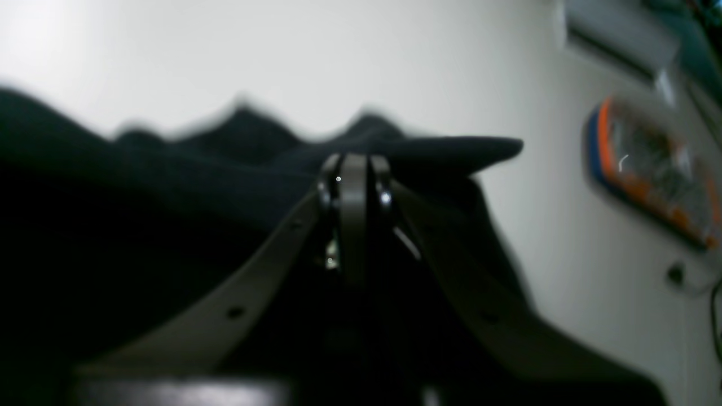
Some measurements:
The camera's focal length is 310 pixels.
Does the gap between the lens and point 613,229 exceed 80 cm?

Nope

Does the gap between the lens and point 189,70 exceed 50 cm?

Nope

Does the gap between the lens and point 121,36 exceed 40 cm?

Nope

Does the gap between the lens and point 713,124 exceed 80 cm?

Nope

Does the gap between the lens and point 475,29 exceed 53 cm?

Nope

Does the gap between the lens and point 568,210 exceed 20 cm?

Yep

